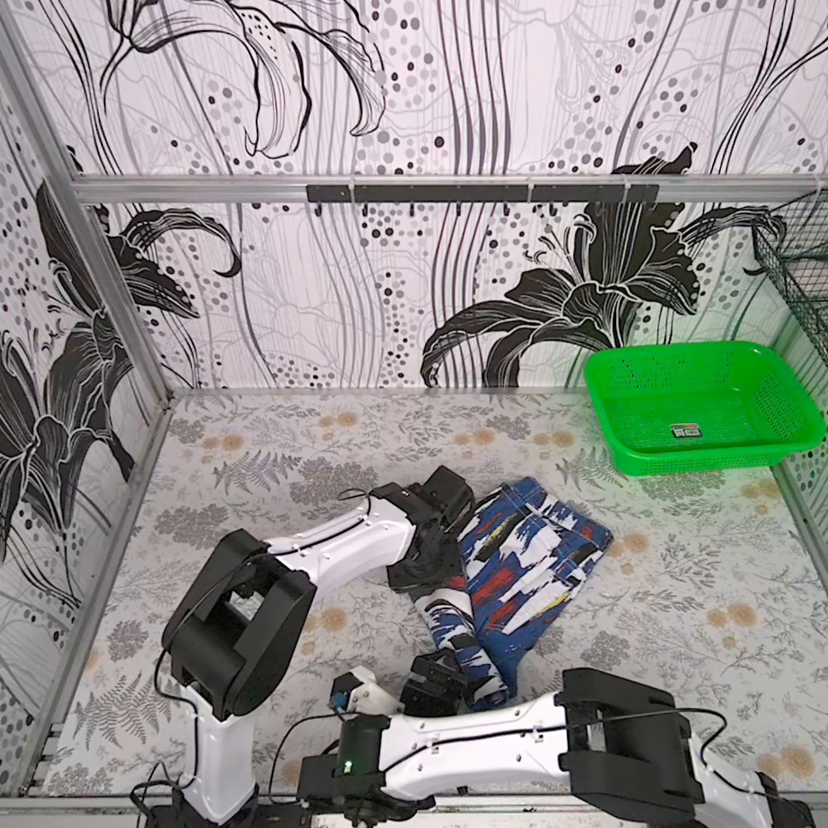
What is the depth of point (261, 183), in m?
0.935
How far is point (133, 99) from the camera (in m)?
0.852
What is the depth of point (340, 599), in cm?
96.4
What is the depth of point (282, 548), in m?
0.545
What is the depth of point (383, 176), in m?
0.946
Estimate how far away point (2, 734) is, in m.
0.834
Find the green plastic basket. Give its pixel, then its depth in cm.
(663, 408), 120.2 cm
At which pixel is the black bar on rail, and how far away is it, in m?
(337, 193), 0.931 m
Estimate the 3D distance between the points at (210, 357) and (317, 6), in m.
0.636
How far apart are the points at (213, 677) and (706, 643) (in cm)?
71.3
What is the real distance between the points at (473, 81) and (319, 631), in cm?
80.3
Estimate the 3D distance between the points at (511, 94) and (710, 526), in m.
0.733
